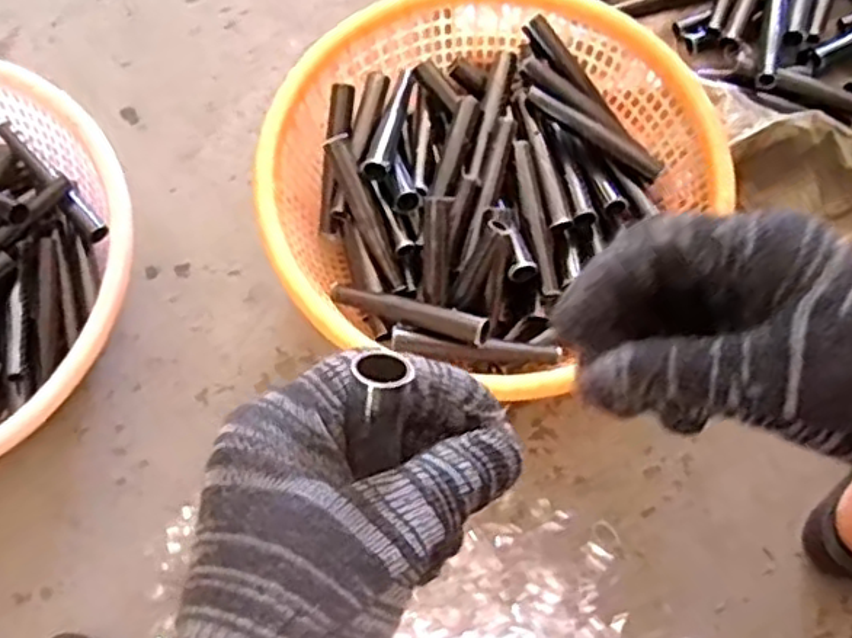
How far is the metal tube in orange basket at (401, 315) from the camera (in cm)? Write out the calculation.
Edge pixels: (330, 293), (486, 333)
Actual size ≈ 14.2 cm
Size in pixels = √((486 − 330)² + (333 − 293)²) = 161 px
Focal length ≈ 810 px
Distance from the camera = focal length × actual size ÷ size in pixels = 810 × 14.2 ÷ 161 = 71.4 cm
